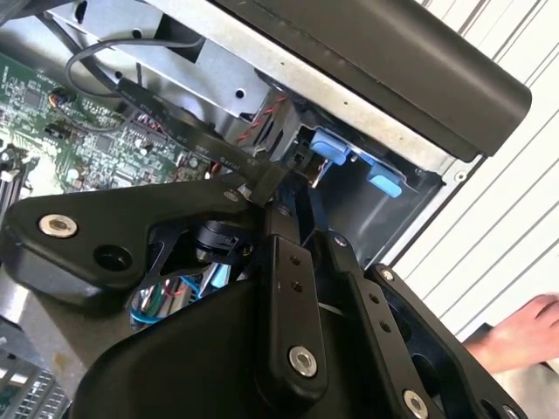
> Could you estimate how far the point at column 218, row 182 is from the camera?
12.1cm
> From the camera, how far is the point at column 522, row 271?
38.6cm
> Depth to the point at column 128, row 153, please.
29.2cm
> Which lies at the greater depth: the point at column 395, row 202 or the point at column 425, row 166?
The point at column 395, row 202
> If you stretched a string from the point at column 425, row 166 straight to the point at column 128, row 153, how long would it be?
24.0cm
